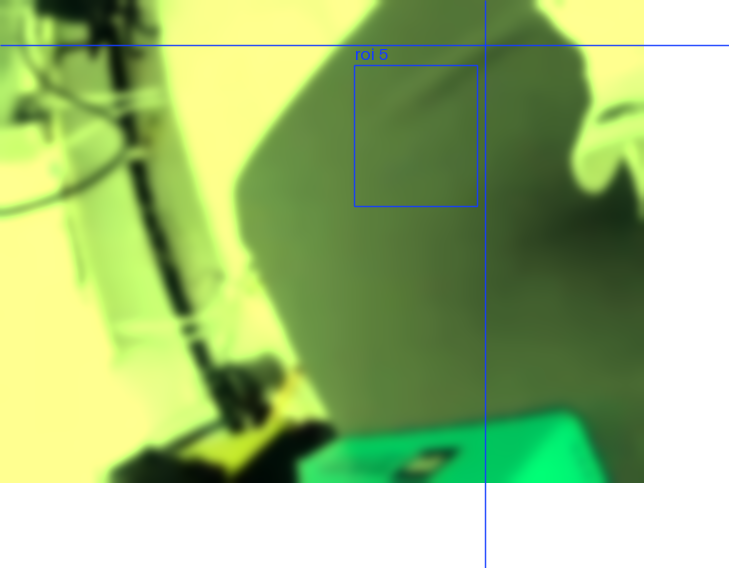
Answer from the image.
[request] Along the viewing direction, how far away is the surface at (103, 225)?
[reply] 3.10 meters.
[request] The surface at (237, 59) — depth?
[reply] 2.05 meters.
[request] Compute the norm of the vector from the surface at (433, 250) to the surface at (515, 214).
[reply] 0.09 meters.
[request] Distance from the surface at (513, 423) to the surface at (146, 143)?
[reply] 3.31 meters.
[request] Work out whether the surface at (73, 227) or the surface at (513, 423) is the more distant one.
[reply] The surface at (73, 227).
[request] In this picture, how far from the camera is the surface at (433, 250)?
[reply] 0.43 meters.
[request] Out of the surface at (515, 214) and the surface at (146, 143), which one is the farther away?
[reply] The surface at (146, 143).
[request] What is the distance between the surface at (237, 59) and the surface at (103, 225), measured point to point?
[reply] 1.69 meters.
